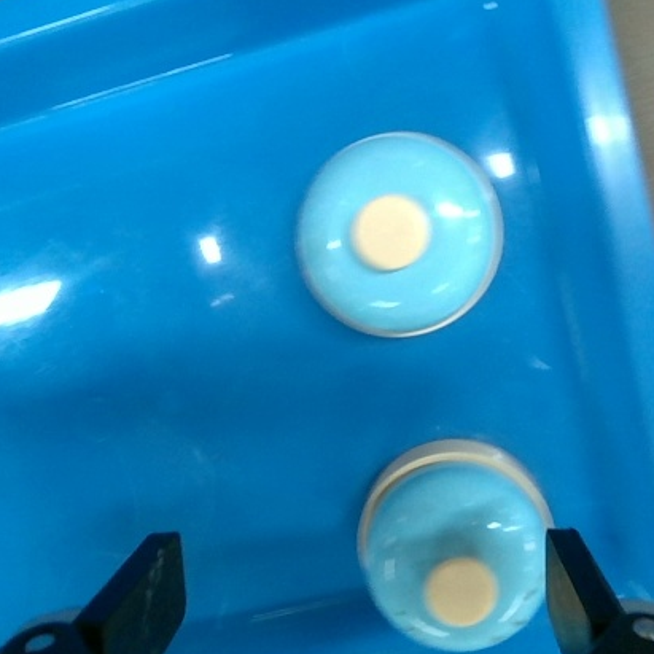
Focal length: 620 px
Prompt: Tell me how much farther the gripper must advance to line up with the blue tray at x=102, y=120. In m, please.
Response: 0.062

Prompt: Is the blue tray at x=102, y=120 on the gripper's right or left side?
Response: left

